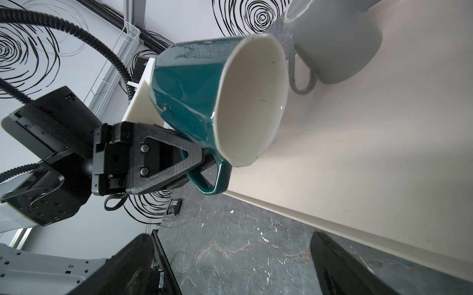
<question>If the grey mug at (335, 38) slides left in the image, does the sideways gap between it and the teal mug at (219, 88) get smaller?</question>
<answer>Yes</answer>
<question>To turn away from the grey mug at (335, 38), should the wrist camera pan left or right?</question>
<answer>Left</answer>
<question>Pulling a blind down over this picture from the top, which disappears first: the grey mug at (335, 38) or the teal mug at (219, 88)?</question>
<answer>The grey mug</answer>
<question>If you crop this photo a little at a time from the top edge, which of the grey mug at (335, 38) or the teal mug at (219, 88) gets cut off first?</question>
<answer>The grey mug</answer>
